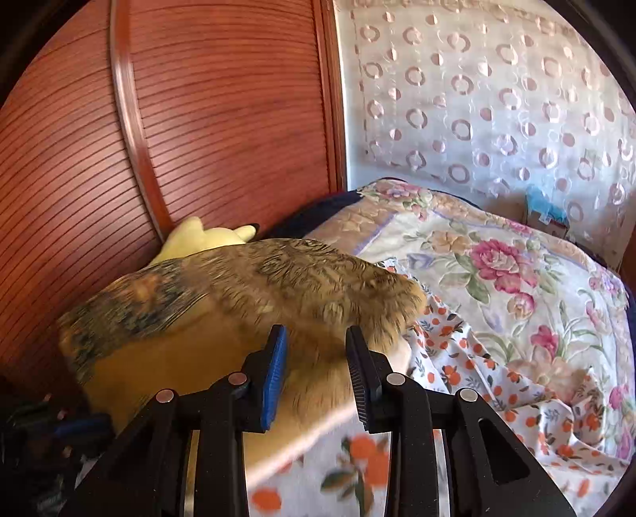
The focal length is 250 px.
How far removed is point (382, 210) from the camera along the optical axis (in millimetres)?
747

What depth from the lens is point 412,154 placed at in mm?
1445

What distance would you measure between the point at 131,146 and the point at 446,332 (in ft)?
2.375

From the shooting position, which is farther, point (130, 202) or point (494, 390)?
point (130, 202)

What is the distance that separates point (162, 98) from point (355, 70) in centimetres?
147.4

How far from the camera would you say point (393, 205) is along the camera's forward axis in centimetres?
79.7

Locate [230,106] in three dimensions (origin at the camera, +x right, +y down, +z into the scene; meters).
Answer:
(-0.214, -0.397, 0.482)

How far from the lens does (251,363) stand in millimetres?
85

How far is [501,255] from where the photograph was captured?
1.961 ft

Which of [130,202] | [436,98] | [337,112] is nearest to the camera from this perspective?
[130,202]

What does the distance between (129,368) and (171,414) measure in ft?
0.242

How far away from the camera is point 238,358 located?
0.337ft

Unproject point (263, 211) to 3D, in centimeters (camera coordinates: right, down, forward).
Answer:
(-16.2, -17.1, 70.7)

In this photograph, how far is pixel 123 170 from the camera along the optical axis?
37.1 cm

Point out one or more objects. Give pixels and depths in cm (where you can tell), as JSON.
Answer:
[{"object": "scarf", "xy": [239, 294]}, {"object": "circle-patterned curtain", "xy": [477, 100], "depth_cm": 95.6}, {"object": "floral quilt", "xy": [497, 263], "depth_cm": 57.4}]

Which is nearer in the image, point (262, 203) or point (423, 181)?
point (262, 203)

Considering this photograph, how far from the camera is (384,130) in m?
1.453

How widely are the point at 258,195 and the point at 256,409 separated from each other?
67.3 cm
